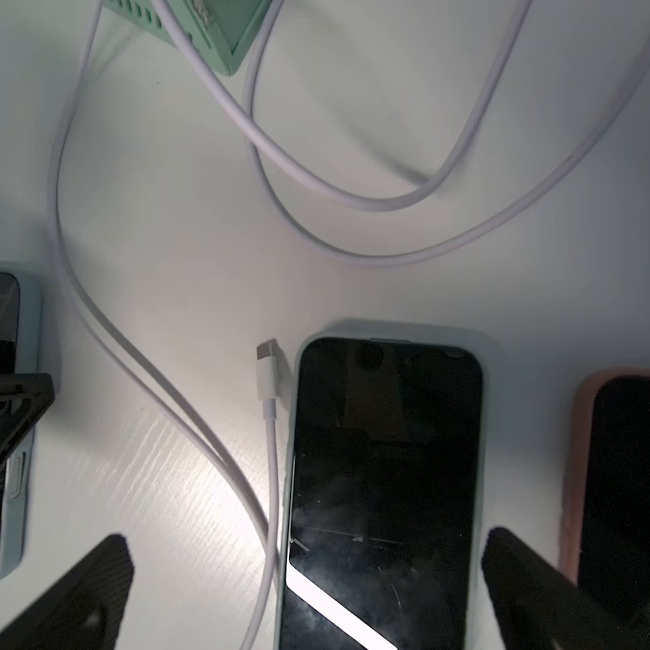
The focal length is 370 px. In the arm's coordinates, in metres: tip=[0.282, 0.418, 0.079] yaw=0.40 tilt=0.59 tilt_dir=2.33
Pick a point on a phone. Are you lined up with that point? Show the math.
Phone: pixel (381, 535)
Spot straight below the gripper: (330, 479)
Error right in the picture ~ 0.020 m
Error up in the picture ~ -0.019 m
Picture right, in the arm's axes = (cos(yaw), sin(yaw)) = (cos(0.40), sin(0.40)) = (0.921, 0.389)
Picture up, in the arm's axes = (-sin(yaw), cos(yaw)) = (-0.389, 0.921)
Move = error right * picture right + error up * picture up = 0.020 * (0.921, 0.389) + (-0.019) * (-0.389, 0.921) = (0.026, -0.010) m
Target = tip + move = (0.282, 0.418) + (0.026, -0.010) = (0.308, 0.408) m
Length of the move = sqrt(0.026**2 + (-0.010)**2) = 0.028 m
Lined up (within 0.02 m)? 0.028 >= 0.02, so no
